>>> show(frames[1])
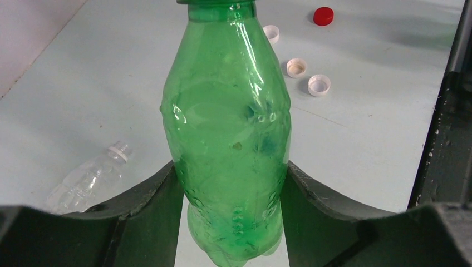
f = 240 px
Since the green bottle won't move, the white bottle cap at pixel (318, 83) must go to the left in the image to meet it.
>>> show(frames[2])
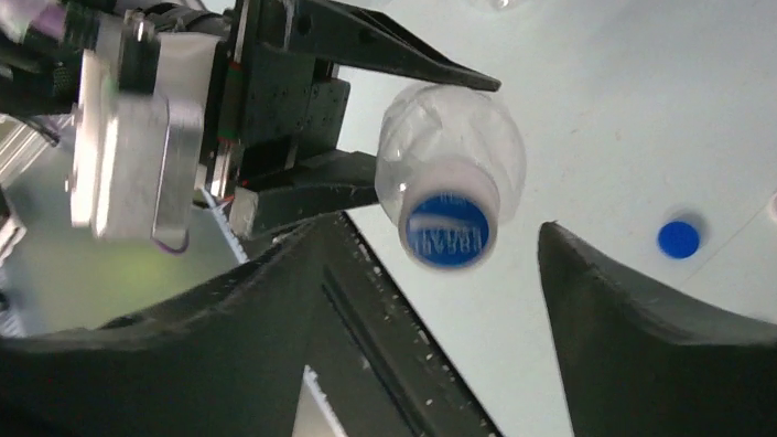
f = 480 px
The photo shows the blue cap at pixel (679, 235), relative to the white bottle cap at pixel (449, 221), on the right.
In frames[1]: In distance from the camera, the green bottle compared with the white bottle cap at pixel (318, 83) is closer.
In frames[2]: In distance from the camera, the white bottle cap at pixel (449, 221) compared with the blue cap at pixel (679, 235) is closer.
